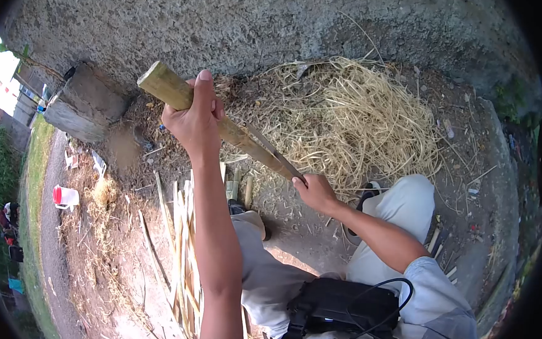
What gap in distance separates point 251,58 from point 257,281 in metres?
1.008

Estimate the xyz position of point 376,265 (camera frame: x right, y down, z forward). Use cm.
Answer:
(25.2, 22.7, 36.3)

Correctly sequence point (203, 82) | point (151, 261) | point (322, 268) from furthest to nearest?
point (151, 261)
point (322, 268)
point (203, 82)

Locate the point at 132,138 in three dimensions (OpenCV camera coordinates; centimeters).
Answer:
(-87.3, -19.4, 97.0)

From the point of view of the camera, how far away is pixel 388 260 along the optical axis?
12.13 inches

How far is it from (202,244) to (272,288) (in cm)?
20.2

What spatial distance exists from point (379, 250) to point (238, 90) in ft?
3.195

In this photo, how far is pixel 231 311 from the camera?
260 millimetres

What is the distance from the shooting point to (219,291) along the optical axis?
0.890ft

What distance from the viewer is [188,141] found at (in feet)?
0.757

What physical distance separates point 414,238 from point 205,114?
0.441m

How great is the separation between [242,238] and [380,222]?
0.290 m

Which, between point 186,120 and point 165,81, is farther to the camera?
point 186,120

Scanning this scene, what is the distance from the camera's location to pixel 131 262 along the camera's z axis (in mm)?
837

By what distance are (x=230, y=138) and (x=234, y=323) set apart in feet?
1.086

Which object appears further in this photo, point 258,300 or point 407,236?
point 258,300

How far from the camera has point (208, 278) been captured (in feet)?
0.896

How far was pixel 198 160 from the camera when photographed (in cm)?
24.6

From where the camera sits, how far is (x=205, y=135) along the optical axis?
0.231 meters

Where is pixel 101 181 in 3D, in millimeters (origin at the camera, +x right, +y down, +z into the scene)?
(-1188, 98, 948)

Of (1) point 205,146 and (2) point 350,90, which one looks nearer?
(1) point 205,146

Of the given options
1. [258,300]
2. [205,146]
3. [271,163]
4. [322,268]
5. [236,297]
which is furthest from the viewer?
[322,268]

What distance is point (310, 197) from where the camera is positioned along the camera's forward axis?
17.23 inches
